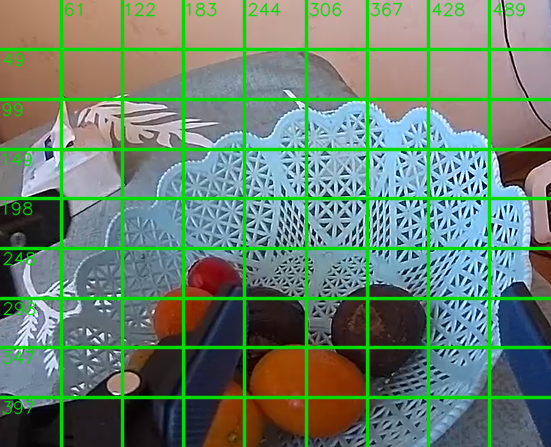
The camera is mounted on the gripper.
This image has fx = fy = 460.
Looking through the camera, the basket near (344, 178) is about 25 centimetres away.
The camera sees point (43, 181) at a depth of 37 centimetres.
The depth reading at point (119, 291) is 24 centimetres.
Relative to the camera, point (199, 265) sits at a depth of 24 centimetres.
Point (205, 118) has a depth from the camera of 48 centimetres.
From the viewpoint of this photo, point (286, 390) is 16 centimetres away.
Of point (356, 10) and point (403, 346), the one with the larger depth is point (356, 10).
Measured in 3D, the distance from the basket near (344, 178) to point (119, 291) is 14 centimetres.
